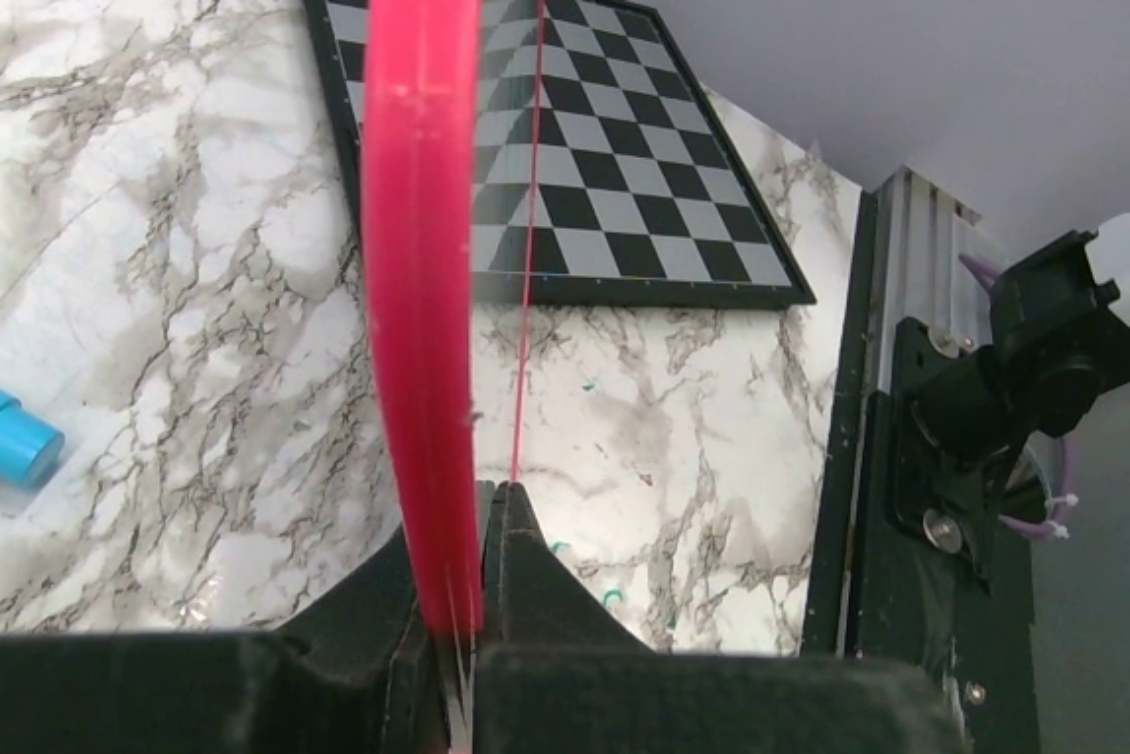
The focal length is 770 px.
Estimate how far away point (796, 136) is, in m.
0.74
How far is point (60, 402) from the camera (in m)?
0.32
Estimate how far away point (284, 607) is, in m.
0.31
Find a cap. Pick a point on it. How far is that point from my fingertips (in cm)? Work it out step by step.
Where the fingertips would meet: pixel (472, 504), depth ≈ 14.9 cm
Cap: pixel (16, 447), depth ≈ 27.8 cm
Forward = object depth - fingertip depth = 27.8 - 14.9 = 12.9 cm
Right of the fingertips ≈ -17.1 cm
Down from the fingertips ≈ -0.4 cm
Total distance = √(forward² + right² + down²) = √(12.9² + (-17.1)² + (-0.4)²) = 21.4 cm
